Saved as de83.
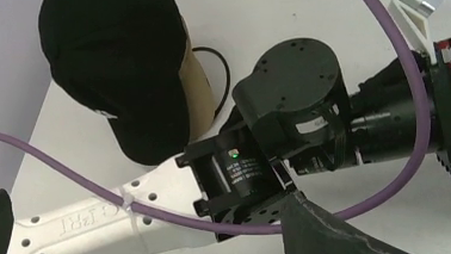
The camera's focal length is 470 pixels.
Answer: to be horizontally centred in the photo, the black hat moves right.
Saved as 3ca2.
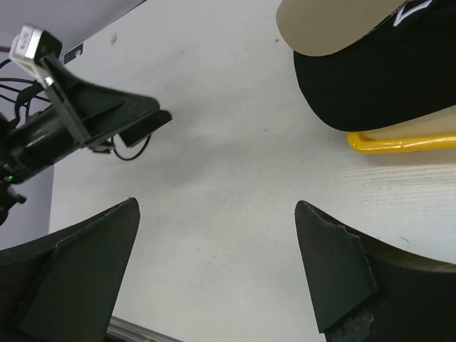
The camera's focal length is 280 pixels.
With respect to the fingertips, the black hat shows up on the right side of the frame.
